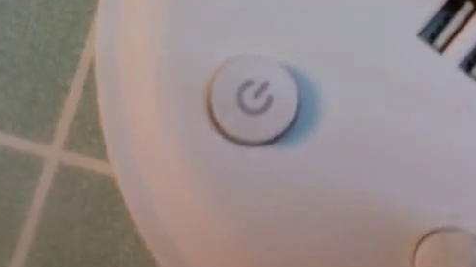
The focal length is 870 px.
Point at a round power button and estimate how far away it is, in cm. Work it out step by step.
Location: (251, 94)
Edges: (208, 100), (298, 100)
Size in pixels = 298 − 208 = 90 px
Real size ≈ 1.5 cm
Depth = focal length × real size / size in pixels = 870 × 1.5 / 90 = 14.5 cm
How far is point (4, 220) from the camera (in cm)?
17.4
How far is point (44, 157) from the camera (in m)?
0.177
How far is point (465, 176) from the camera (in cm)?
14.5
